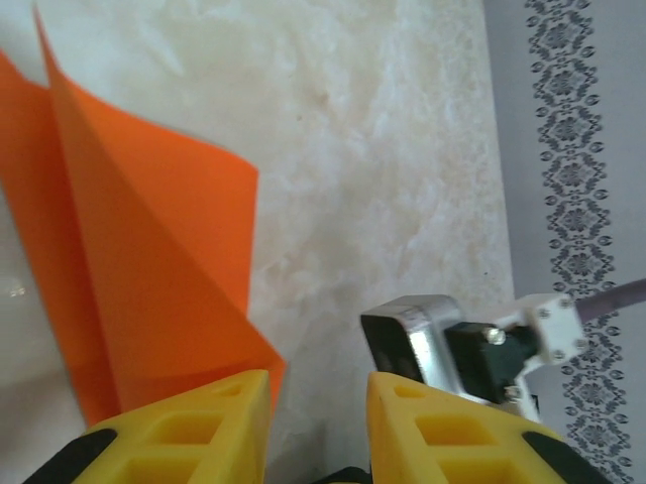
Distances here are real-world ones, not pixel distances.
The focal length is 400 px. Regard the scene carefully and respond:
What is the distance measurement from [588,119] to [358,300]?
483mm

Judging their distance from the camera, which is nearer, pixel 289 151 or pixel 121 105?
pixel 121 105

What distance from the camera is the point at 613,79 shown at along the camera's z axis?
489 millimetres

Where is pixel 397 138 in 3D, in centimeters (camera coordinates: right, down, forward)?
(5.2, -6.9, 25.7)

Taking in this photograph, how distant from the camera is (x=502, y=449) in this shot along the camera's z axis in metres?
0.060

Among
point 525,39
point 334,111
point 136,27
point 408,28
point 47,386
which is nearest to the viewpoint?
point 47,386

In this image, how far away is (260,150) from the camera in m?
0.157

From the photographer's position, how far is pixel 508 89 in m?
0.535

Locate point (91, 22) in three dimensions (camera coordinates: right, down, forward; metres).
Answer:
(-0.061, -0.061, 0.107)

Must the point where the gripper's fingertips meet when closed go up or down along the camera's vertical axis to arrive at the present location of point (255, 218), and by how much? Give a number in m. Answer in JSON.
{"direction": "up", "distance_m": 0.045}

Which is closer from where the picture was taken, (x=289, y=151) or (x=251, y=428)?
(x=251, y=428)

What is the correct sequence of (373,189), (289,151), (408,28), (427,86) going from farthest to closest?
(427,86) → (408,28) → (373,189) → (289,151)

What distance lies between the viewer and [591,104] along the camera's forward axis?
50.2 centimetres

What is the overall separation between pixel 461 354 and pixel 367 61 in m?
0.183

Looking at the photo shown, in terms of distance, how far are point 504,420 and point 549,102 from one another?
57.4 cm

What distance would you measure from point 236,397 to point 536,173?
1.870ft

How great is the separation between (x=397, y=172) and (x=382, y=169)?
20 millimetres

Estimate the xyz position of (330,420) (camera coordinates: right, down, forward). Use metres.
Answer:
(0.006, 0.080, 0.181)

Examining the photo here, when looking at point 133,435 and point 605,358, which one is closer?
point 133,435

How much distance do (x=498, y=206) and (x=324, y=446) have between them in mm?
388

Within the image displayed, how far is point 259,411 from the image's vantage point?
82 millimetres

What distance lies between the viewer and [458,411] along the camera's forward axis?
0.072 m

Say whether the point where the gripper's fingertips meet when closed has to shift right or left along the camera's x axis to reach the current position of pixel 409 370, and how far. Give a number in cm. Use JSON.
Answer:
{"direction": "right", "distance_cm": 2.9}

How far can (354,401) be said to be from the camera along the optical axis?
7.80 inches

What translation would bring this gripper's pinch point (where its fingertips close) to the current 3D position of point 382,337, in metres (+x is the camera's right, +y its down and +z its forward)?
(0.022, -0.002, 0.045)

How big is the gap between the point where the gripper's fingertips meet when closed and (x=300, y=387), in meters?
0.077

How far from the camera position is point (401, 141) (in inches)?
10.35
